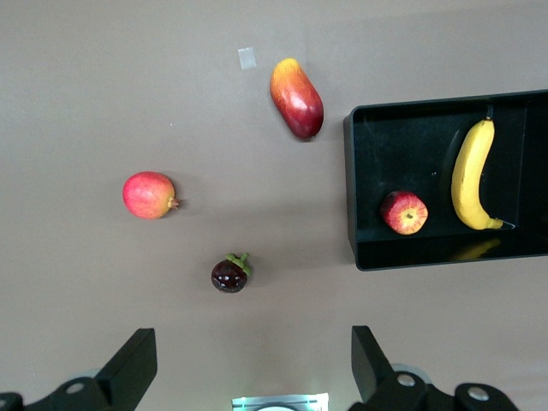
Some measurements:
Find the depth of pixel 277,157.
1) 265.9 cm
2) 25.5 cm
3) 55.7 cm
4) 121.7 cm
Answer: 3) 55.7 cm
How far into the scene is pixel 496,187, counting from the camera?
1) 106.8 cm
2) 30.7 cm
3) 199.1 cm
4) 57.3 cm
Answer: 4) 57.3 cm
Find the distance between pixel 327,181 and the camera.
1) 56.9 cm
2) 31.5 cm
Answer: 1) 56.9 cm
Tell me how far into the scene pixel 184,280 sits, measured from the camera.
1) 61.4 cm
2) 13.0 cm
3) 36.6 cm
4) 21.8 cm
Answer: 1) 61.4 cm
